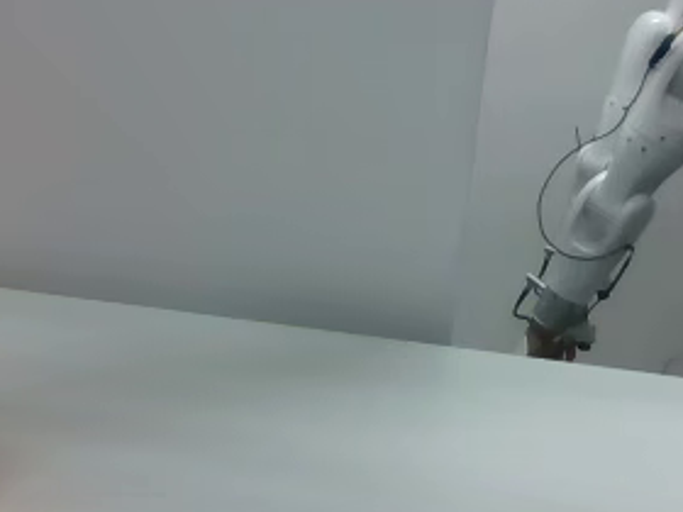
(1) Is the camera closer to the spot at [411, 93] than to the spot at [515, 449]?
Solution: No.
(2) Which of the spot at [42, 496] and the spot at [210, 301] is at the greater distance from the camera?
Solution: The spot at [210, 301].
(3) Determine the additional camera distance of the spot at [513, 186] over the spot at [89, 276]. I need it in cm. Round it.
Solution: 163 centimeters.
(4) does the spot at [528, 240] exceed 600 centimeters in distance from the camera
Solution: No.
(5) I'm wondering how far the spot at [42, 496] is from the spot at [513, 186]. I need it in cm. Round it.
Solution: 198 centimeters.
